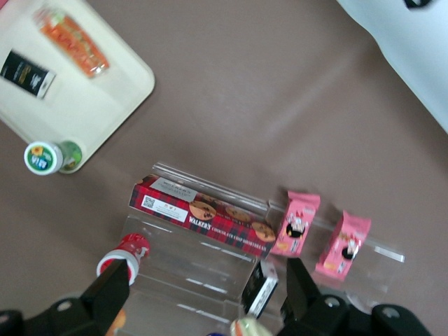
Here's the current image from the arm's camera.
Where in the image can you see any tray? -> x=105, y=113
